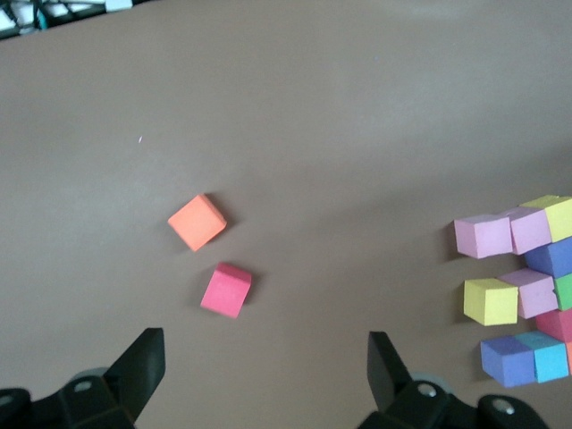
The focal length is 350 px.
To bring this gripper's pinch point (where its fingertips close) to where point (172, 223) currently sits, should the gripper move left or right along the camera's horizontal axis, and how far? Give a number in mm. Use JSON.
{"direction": "left", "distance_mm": 164}

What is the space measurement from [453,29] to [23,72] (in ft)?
2.282

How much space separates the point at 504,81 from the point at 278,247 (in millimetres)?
491

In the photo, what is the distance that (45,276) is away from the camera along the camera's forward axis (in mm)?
560

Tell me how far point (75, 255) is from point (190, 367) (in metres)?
0.271

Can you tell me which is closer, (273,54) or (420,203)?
(273,54)

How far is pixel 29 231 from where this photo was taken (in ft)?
1.806

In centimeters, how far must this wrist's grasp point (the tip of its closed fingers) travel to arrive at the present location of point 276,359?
49.0

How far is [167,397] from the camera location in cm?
60.3

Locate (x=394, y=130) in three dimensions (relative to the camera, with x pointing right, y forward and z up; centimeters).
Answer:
(18.1, 59.2, 15.0)

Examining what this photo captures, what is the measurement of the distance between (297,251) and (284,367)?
0.213m

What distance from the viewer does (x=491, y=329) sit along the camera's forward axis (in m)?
0.653

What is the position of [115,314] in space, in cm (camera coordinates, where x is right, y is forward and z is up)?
(-29.1, 57.8, -16.1)

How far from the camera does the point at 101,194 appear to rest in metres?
0.556

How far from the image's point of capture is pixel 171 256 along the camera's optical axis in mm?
578

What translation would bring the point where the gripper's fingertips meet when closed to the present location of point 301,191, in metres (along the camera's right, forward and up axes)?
(0.032, 0.423, 0.107)

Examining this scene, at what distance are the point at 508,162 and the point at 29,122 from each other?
80.4cm

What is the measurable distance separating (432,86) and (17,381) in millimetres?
858

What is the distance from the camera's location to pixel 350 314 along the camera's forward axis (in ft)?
2.034

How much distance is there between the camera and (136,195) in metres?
0.561

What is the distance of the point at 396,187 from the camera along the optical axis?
603mm

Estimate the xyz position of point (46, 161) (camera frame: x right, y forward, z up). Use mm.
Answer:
(-383, 542, 90)

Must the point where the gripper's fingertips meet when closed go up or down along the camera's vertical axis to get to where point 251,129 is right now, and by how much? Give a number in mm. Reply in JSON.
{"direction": "up", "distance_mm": 209}

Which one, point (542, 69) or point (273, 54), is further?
point (542, 69)

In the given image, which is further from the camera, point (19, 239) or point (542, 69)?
point (542, 69)
